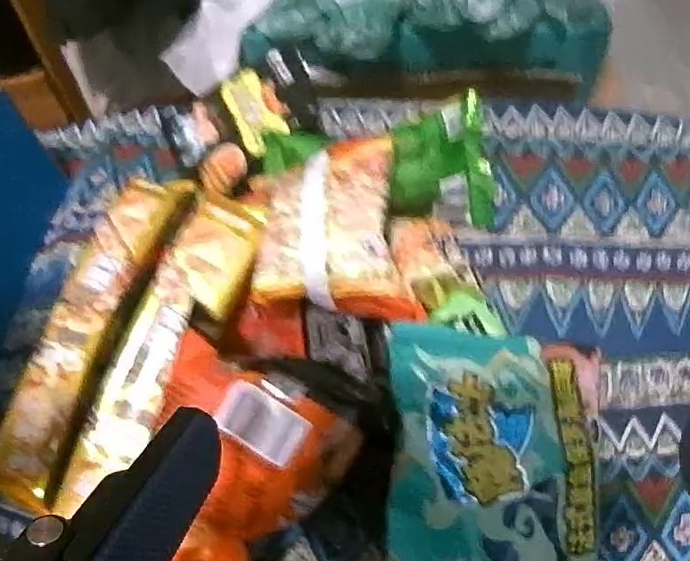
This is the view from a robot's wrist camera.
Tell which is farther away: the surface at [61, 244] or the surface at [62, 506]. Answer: surface at [61, 244]
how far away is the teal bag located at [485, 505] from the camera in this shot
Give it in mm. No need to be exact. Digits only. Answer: 199
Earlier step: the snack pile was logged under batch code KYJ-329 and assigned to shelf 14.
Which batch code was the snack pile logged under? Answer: The snack pile was logged under batch code KYJ-329.
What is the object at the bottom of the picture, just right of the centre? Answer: It is a teal packet with gold lettering on a blue patch.
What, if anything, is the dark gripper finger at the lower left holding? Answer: It does not appear to be holding anything.
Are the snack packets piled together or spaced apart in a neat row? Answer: Piled together
